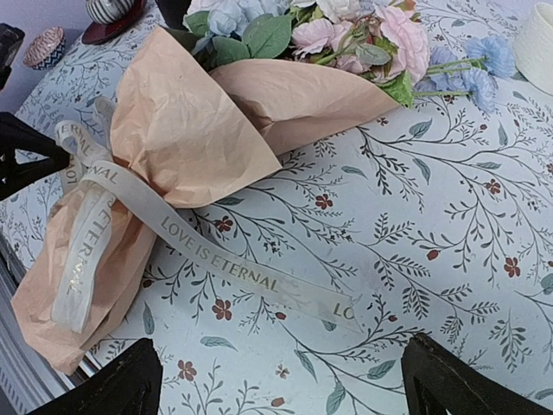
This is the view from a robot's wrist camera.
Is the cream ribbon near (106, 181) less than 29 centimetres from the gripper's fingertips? Yes
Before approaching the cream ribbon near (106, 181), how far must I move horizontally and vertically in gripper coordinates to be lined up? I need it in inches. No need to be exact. 5 inches to the left; 1 inch up
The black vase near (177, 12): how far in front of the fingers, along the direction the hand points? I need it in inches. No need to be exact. 15 inches
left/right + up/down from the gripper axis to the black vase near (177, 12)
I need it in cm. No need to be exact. 15 centimetres to the left, 19 centimetres up
